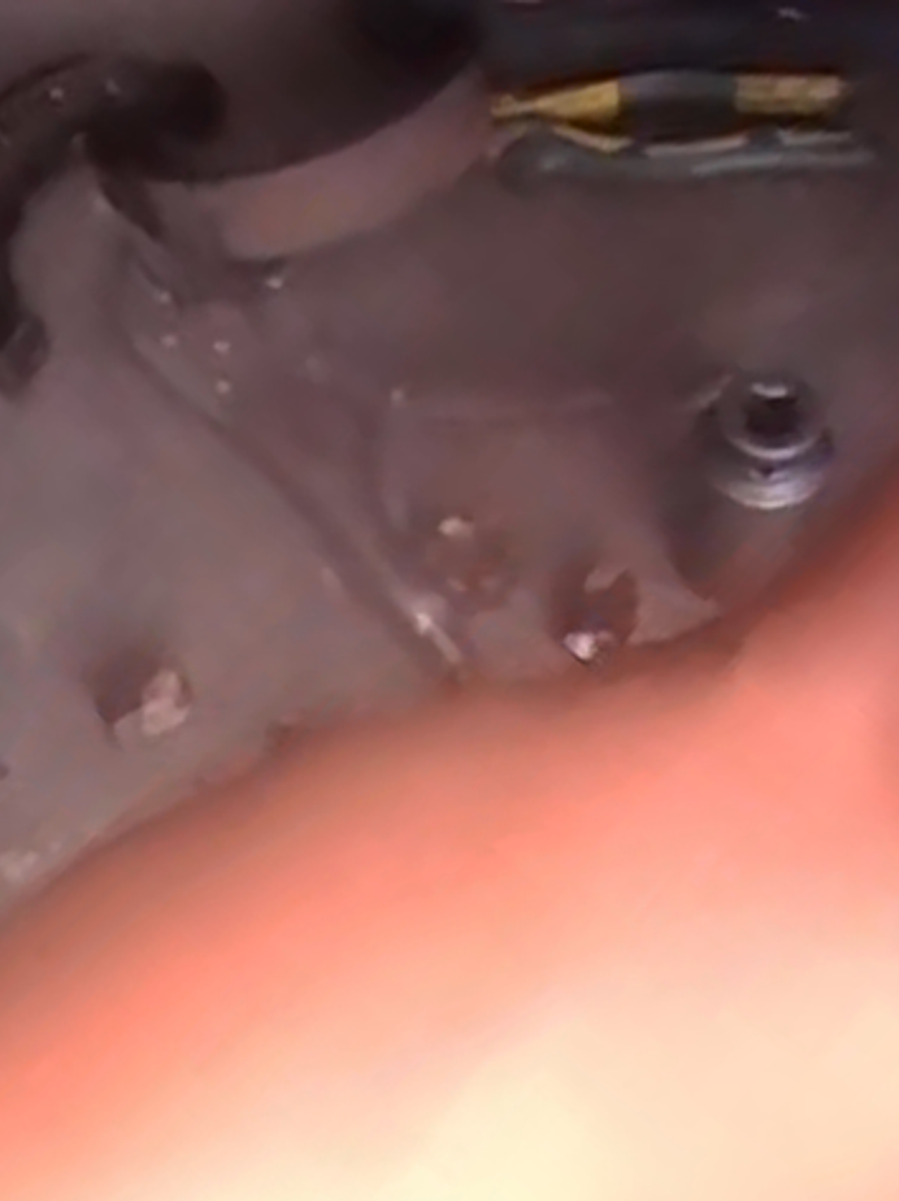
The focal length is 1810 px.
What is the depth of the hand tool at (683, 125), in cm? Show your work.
Opposite edges: (496, 159), (861, 135)
Actual span parallel to the image plane ≈ 13.1 cm
Apparent span = √((861 - 496)² + (159 - 135)²) = 366 px
Depth = focal length × actual span / apparent span = 1810 × 13.1 / 366 = 64.8 cm
